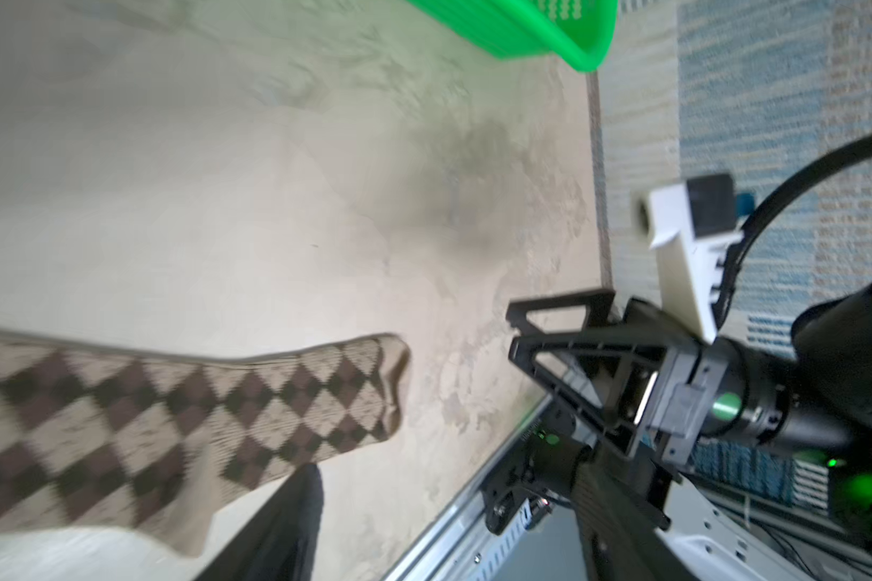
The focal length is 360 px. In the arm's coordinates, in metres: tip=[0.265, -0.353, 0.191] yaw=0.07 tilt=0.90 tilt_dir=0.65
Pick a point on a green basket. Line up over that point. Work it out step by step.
Green basket: at (570, 3)
Where the gripper would land: (251, 368)
Gap right in the picture ≈ 0.263 m
Gap up in the picture ≈ 0.295 m
Picture right, in the arm's axes = (cos(yaw), sin(yaw)) = (cos(0.07), sin(0.07)) = (0.998, 0.070)
Picture up, in the arm's axes = (-sin(yaw), cos(yaw)) = (-0.070, 0.998)
Move = gap right * picture right + gap up * picture up = 0.263 * (0.998, 0.070) + 0.295 * (-0.070, 0.998) = (0.242, 0.313) m
New position = tip + move = (0.265, -0.353) + (0.242, 0.313) = (0.507, -0.040) m
Length of the move = sqrt(0.242^2 + 0.313^2) = 0.396 m
Lined up already (within 0.02 m)? 0.396 >= 0.02, so no
